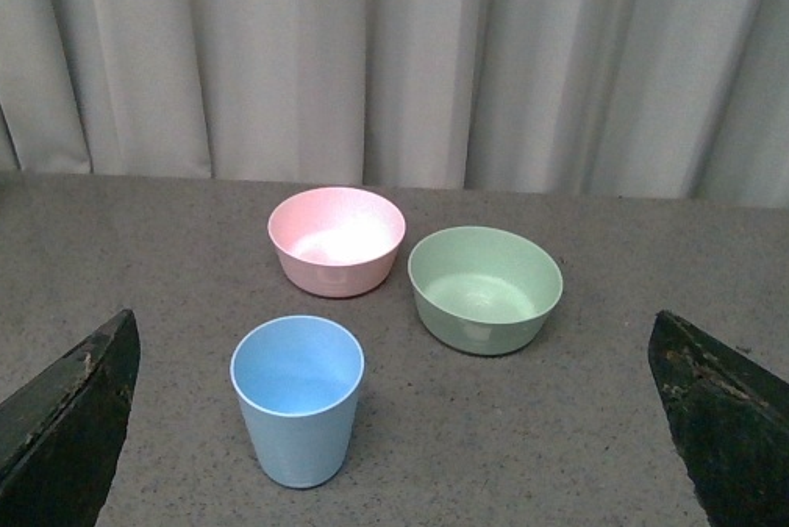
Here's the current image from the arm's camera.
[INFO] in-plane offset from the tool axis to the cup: left: 32 millimetres, down: 239 millimetres
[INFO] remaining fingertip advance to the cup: 220 millimetres
